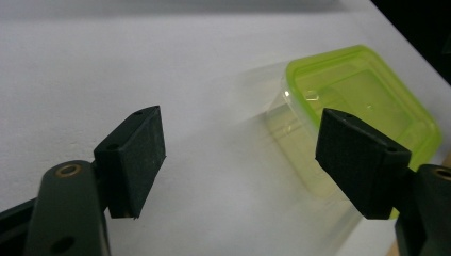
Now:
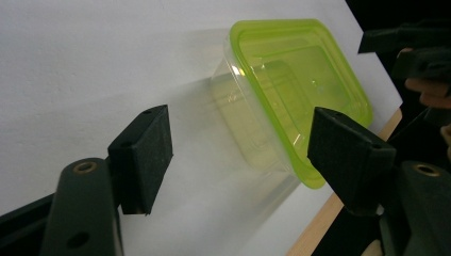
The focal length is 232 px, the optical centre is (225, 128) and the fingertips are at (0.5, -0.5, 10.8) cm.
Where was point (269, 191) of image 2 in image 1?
[335, 221]
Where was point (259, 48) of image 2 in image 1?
[311, 80]
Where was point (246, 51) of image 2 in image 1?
[300, 85]
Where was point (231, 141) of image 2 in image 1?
[291, 171]
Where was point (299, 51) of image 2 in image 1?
[350, 78]
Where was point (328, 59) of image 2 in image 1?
[380, 81]
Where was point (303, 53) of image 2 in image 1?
[354, 80]
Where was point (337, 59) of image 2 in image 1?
[391, 80]
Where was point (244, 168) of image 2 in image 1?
[307, 197]
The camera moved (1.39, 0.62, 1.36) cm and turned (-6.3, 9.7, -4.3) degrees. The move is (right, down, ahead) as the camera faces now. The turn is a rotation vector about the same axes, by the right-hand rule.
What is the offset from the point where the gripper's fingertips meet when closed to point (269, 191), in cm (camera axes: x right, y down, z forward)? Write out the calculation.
Match in image 1: (335, 221)
Lens distortion: small
Without the rotation = (335, 221) rotated by (6.3, -9.7, 4.3) degrees = (282, 194)
Shift in x = 282 − 269 = 13 px
Pixels from centre = 282 − 225 = 57 px
Depth = (focal length × move right − pixels from centre × move ahead) ÷ shift = (232 × 1.39 − 57 × 1.36) ÷ 13 = (322.48 − 77.52) ÷ 13 = 244.96 ÷ 13 = 18.8 cm
Right of the camera = (x − centre x) × depth ÷ focal length = (269 − 225) × 18.8 ÷ 232 = 3.6 cm
Down from the camera = (y − centre y) × depth ÷ focal length = (191 − 128) × 18.8 ÷ 232 = 5.1 cm
Offset = (right, down, depth) − fingertips = (3.6, 5.1, 18.8) − (0.5, -0.5, 10.8) = (3.1, 5.6, 8.0) cm
Between the fingers? no
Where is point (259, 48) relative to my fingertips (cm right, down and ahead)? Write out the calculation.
Match in image 1: (311, 80)
Lens distortion: small, but there's too little parallax to triangulate reliably
Depth ≈ 16.4 cm
Right of the camera = (x − centre x) × depth ÷ focal length = (259 − 225) × 16.4 ÷ 232 = 2.4 cm
Down from the camera = (y − centre y) × depth ÷ focal length = (48 − 128) × 16.4 ÷ 232 = -5.7 cm
Offset = (right, down, depth) − fingertips = (2.4, -5.7, 16.4) − (0.5, -0.5, 10.8) = (1.9, -5.2, 5.6) cm
Between the fingers? no
